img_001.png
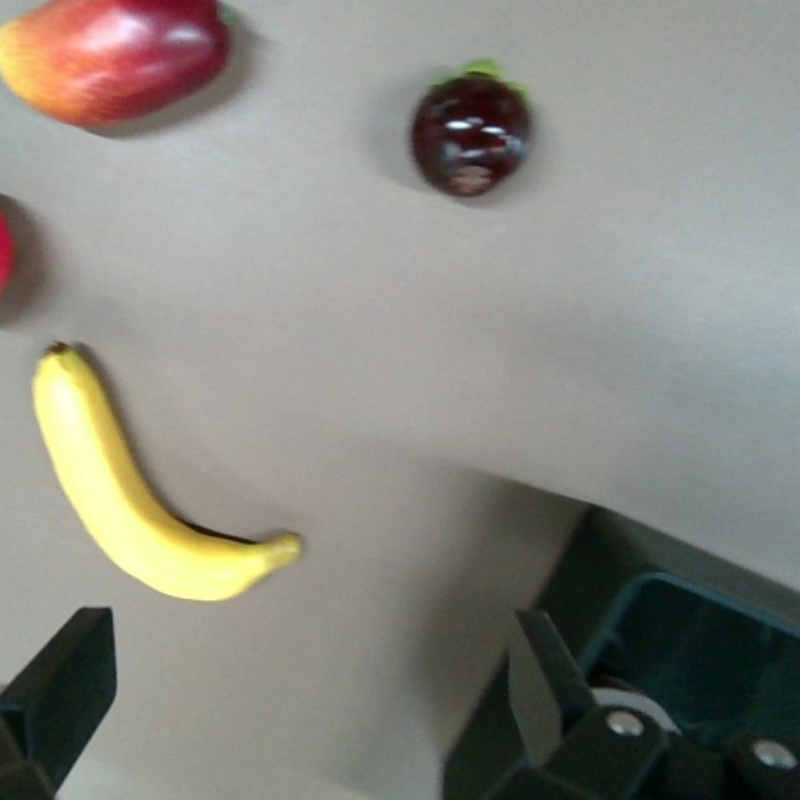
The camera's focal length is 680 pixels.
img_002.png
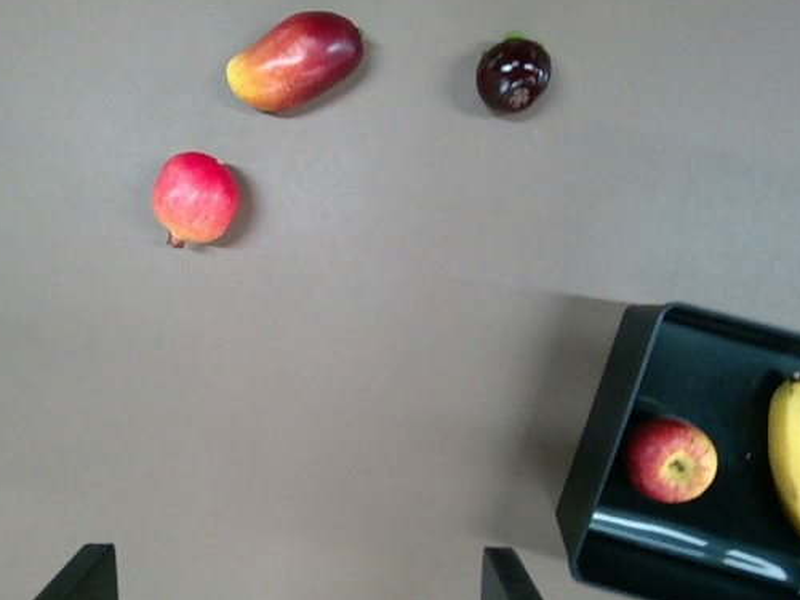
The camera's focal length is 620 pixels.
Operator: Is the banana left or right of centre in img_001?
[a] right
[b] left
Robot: [b] left
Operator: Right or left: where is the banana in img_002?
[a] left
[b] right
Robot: [b] right
